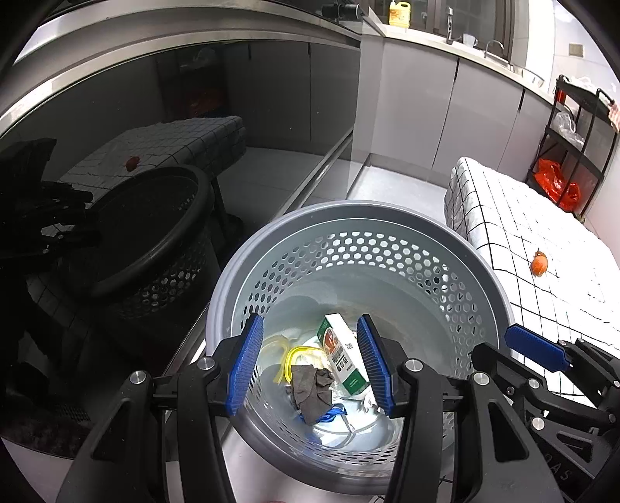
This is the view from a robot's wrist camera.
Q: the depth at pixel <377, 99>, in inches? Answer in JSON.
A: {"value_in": 36.1}
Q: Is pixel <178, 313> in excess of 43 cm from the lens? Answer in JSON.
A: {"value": false}
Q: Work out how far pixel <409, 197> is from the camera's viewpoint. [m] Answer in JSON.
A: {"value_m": 1.054}
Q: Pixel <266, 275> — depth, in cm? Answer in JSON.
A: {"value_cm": 23.6}
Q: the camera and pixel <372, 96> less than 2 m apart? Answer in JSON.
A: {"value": true}
